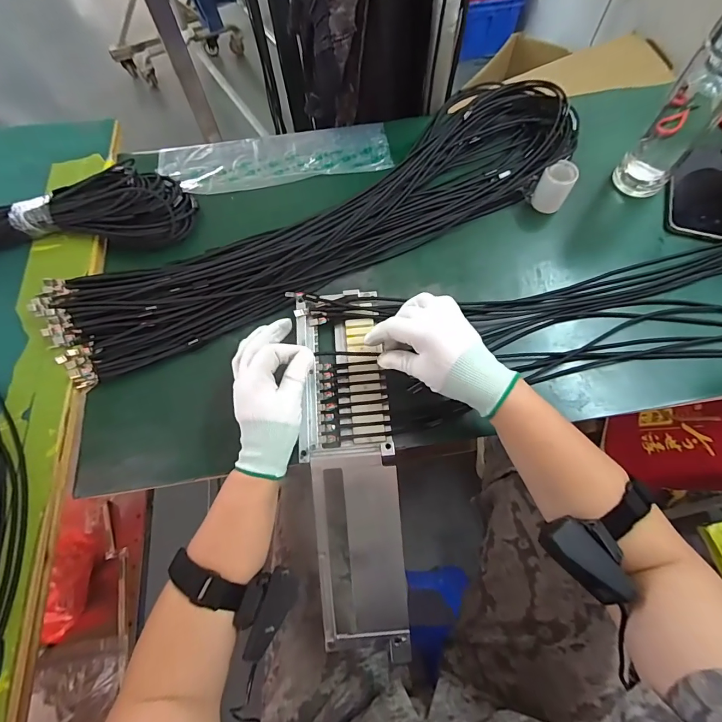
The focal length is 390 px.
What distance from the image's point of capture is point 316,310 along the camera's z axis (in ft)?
1.533

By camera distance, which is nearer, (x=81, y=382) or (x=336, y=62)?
(x=81, y=382)

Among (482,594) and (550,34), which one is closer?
(482,594)

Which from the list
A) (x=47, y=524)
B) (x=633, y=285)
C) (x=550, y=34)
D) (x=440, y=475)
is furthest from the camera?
(x=550, y=34)

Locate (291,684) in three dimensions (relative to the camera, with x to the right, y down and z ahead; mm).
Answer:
(-81, 379, 455)

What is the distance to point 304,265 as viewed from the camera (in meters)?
0.489

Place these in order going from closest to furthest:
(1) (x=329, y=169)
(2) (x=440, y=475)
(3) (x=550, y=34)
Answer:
(1) (x=329, y=169), (2) (x=440, y=475), (3) (x=550, y=34)

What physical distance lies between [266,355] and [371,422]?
0.132m

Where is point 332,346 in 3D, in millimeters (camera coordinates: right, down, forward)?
(-34, -17, 462)

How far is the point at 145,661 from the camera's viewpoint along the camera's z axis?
0.298 m

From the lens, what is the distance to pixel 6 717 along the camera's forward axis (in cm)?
32.5

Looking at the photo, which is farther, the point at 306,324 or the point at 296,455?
the point at 306,324

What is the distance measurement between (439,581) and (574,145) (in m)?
0.895

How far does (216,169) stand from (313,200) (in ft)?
0.488

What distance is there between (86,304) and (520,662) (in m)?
0.613

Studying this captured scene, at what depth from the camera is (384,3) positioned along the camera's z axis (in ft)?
1.526

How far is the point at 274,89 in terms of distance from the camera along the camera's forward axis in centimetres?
103.3

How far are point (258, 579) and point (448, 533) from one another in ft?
2.568

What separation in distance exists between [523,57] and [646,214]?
1.309 m

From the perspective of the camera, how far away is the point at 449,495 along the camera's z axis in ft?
3.310

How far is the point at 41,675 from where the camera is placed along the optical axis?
2.006 ft

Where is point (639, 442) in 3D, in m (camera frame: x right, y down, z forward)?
(0.495, 0.145, 0.690)

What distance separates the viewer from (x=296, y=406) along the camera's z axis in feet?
1.264
